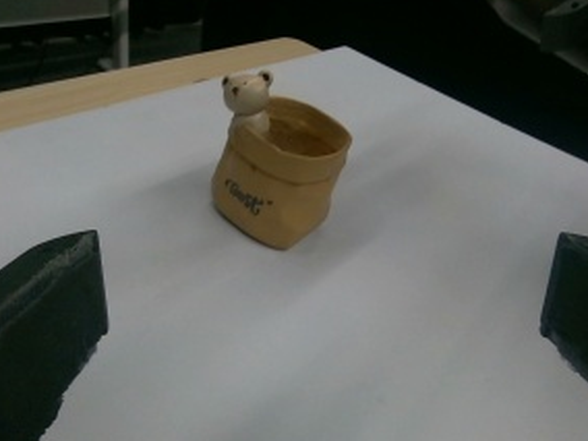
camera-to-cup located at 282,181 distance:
272 millimeters
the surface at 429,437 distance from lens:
234 millimeters
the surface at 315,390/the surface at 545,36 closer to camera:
the surface at 545,36
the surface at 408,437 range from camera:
231 millimeters
